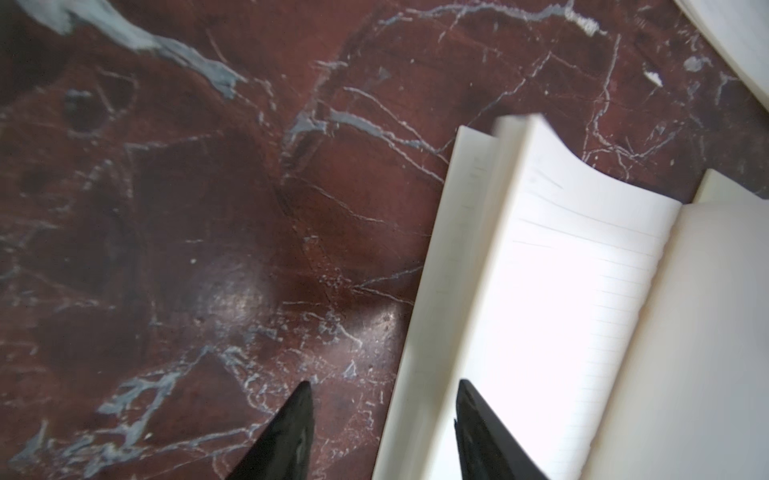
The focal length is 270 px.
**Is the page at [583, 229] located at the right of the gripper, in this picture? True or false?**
True.

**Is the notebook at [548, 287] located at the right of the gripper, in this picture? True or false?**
True.

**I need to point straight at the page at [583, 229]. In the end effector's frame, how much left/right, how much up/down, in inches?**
right by 4, up by 1

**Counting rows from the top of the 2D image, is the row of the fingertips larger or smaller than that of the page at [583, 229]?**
Larger.

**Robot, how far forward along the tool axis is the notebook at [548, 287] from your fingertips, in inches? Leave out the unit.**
2

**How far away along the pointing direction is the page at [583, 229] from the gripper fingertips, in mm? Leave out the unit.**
67

